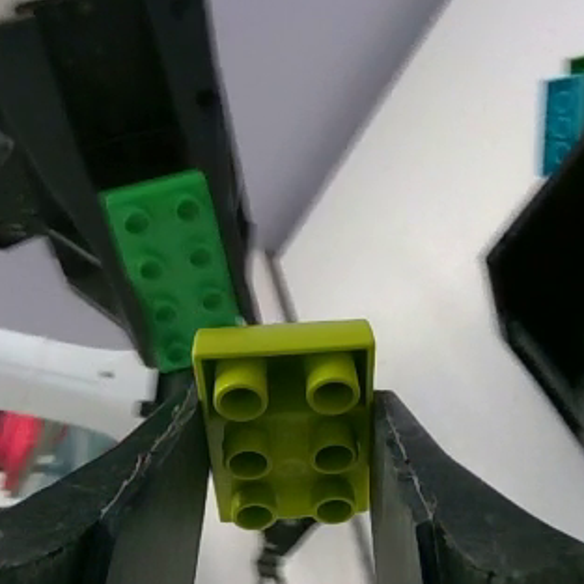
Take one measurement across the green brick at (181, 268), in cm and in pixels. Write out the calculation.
True size ≈ 3.1 cm
Edges: (132, 285), (224, 254)
Size in pixels = sqrt((224 - 132)^2 + (285 - 254)^2) = 97 px
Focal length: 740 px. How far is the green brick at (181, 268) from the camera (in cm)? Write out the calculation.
Distance from the camera = focal length * true size / size in pixels = 740 * 3.1 / 97 = 23.6 cm
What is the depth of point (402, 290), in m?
0.62
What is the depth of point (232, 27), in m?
0.75
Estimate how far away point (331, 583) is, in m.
0.56
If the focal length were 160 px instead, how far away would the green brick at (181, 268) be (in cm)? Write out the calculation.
Distance from the camera = focal length * true size / size in pixels = 160 * 3.1 / 97 = 5.1 cm
